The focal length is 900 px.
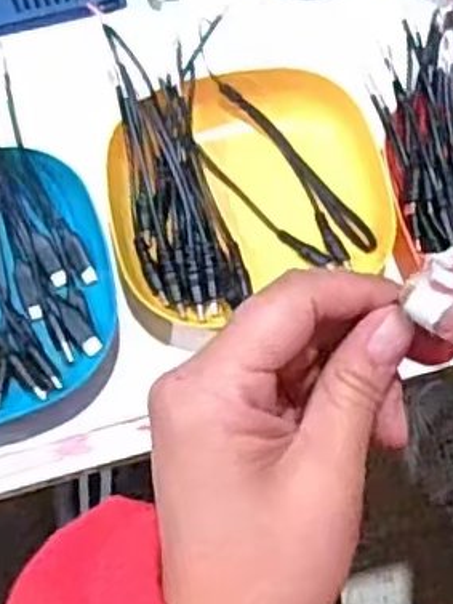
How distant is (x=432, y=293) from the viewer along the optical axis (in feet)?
0.831

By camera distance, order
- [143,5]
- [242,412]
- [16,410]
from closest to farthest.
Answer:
1. [242,412]
2. [16,410]
3. [143,5]

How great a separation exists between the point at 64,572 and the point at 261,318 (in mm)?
104

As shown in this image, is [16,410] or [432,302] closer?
[432,302]

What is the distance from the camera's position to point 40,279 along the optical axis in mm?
460

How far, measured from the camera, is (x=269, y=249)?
0.465m

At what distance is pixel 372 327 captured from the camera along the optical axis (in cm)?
27.3

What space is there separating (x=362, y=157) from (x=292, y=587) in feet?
0.870

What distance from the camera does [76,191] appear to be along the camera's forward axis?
464 millimetres

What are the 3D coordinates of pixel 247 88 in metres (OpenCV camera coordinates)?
(0.012, -0.120, 0.500)

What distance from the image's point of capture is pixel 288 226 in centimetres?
47.1

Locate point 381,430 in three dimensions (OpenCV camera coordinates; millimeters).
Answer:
(49, 40, 288)

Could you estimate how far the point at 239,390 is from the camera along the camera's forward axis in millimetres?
252

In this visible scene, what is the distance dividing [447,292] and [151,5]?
34.0 cm

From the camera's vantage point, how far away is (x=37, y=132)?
1.514 feet

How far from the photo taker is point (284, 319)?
0.257m

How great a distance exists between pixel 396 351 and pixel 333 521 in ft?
0.173

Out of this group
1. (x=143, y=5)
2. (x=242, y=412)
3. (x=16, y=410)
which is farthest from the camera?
(x=143, y=5)

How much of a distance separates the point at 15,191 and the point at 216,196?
102 millimetres

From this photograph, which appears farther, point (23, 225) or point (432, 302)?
point (23, 225)

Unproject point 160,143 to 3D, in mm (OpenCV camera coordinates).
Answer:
(-34, -82, 465)

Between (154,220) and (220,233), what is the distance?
0.034m
